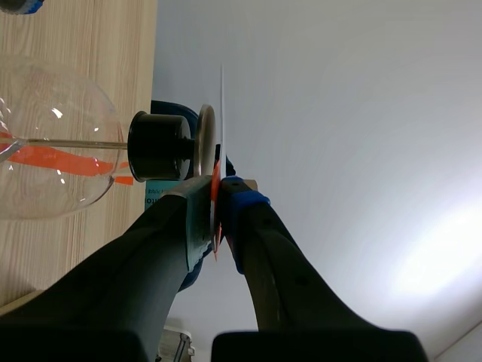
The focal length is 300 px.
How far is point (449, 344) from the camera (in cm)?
203.6
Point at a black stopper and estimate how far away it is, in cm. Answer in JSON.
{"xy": [160, 142], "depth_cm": 14.9}
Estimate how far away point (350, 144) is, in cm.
104.7
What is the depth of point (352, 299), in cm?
172.7
